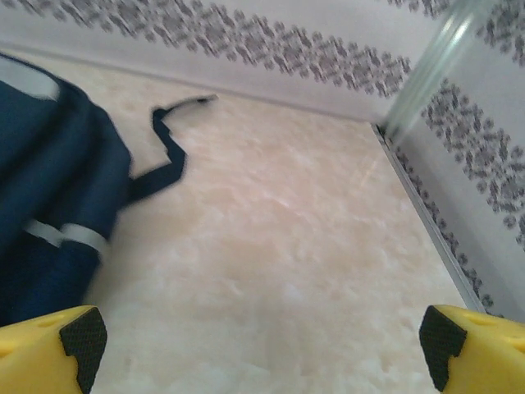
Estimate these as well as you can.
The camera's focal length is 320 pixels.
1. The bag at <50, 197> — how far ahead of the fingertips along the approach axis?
Roughly 11.1 cm ahead of the tips.
